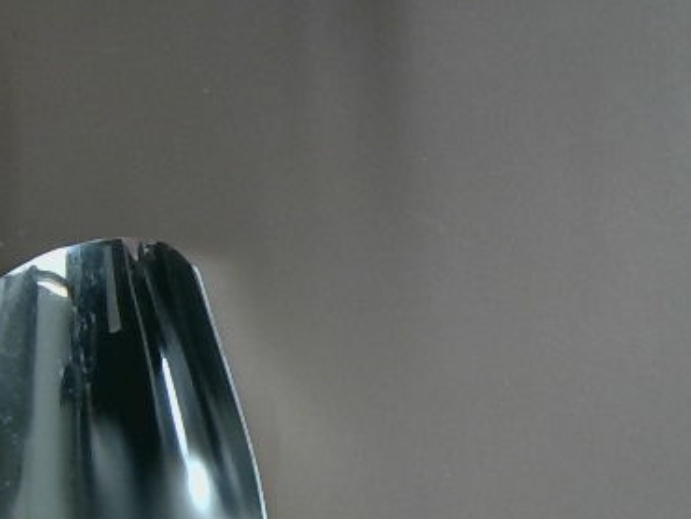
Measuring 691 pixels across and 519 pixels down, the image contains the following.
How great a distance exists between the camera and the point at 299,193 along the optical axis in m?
0.306

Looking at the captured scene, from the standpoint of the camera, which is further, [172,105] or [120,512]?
[172,105]

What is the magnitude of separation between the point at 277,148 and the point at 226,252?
0.133 ft

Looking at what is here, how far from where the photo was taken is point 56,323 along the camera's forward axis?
0.963ft

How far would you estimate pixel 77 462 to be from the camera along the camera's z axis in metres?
0.286

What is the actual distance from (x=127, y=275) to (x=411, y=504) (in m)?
0.127

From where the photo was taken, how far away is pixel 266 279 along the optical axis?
30.8 centimetres

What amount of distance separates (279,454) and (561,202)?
5.32 inches

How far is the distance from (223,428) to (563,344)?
121 mm

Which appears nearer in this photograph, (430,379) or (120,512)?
(120,512)

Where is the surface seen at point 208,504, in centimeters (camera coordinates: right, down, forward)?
(-4.4, 8.0, 28.3)

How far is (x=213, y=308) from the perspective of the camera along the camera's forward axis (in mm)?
311

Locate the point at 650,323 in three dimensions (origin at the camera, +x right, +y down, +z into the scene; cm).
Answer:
(10.9, 2.3, 30.1)

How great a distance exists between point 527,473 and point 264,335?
107 mm

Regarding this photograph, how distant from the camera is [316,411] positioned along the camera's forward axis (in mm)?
309

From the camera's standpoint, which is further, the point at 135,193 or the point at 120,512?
the point at 135,193

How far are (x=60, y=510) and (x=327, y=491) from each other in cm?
8.8

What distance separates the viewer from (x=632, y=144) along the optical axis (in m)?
0.300

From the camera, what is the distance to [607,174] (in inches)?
11.82

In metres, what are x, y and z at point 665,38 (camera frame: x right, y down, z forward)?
(0.113, -0.078, 0.298)

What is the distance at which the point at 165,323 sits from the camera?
0.961 feet
